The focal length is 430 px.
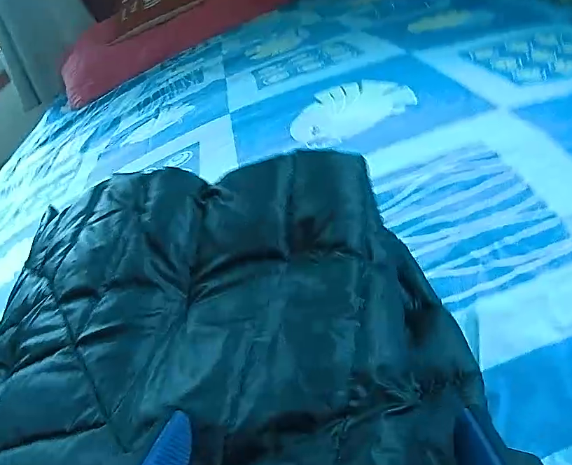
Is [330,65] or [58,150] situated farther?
[58,150]

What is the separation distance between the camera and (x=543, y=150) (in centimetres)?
27.9

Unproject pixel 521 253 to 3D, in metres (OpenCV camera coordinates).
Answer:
(0.133, 0.008, 0.220)

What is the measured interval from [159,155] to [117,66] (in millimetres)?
907

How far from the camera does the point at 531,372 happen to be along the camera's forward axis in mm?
168

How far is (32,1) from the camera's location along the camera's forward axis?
4.399 feet

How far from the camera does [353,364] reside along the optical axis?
0.13 metres

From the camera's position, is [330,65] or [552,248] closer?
[552,248]

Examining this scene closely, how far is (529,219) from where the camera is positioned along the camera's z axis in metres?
0.23

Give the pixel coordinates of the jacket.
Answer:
(254, 307)

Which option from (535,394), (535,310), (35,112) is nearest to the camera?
(535,394)

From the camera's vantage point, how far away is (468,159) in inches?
11.91

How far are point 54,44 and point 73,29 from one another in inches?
3.83

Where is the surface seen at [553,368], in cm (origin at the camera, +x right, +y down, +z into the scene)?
(12.3, 5.9, 16.4)

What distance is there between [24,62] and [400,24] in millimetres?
1561

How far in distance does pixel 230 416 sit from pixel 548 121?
332mm

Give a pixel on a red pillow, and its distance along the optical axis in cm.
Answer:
(177, 26), 122.5 cm

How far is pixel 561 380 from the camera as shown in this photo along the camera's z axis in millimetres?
157

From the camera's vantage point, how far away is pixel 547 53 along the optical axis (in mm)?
409
